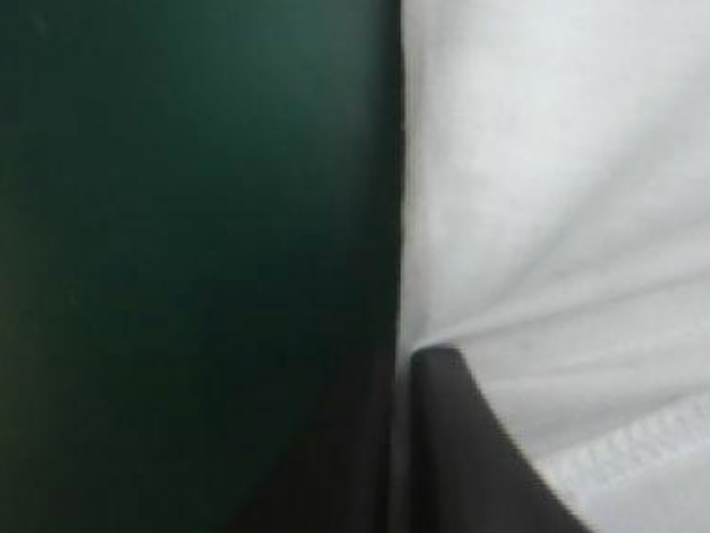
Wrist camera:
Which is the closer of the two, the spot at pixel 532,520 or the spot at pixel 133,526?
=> spot at pixel 532,520
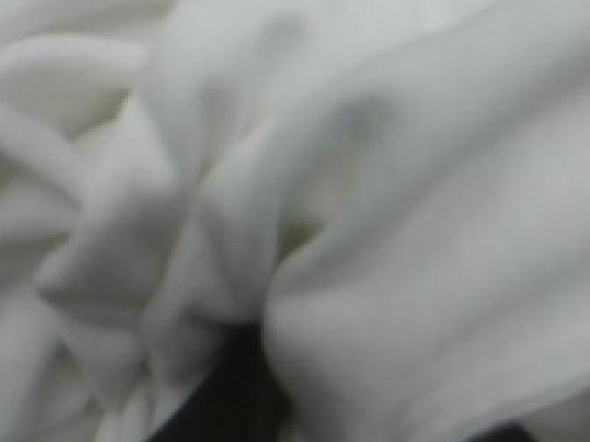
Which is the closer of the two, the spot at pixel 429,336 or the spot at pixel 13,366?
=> spot at pixel 429,336
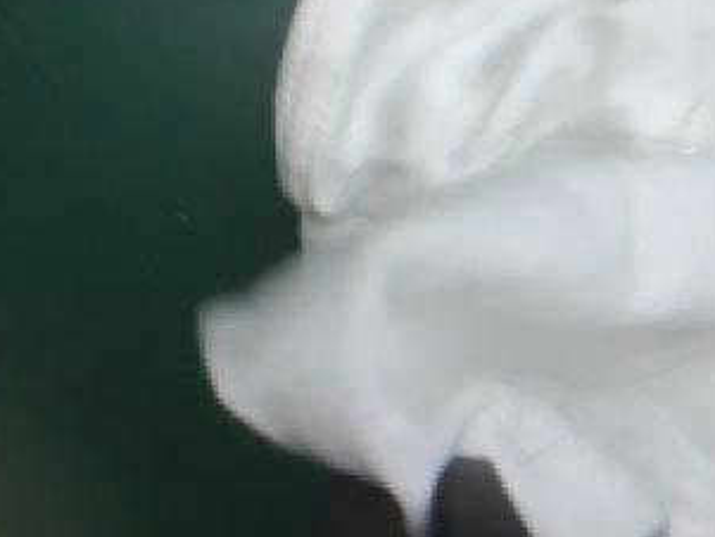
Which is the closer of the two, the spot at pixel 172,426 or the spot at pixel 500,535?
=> spot at pixel 500,535
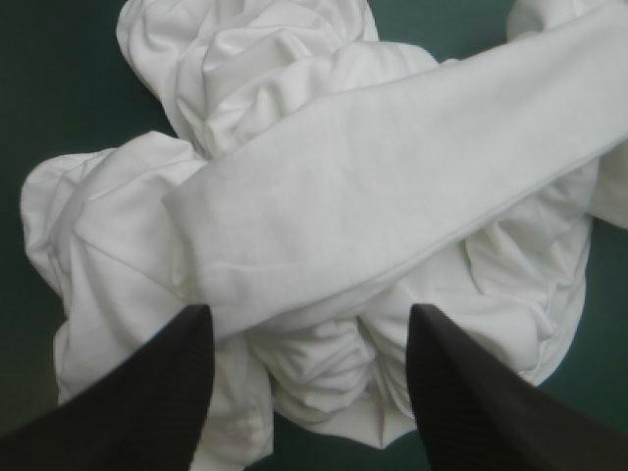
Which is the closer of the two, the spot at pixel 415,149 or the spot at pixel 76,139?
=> spot at pixel 415,149
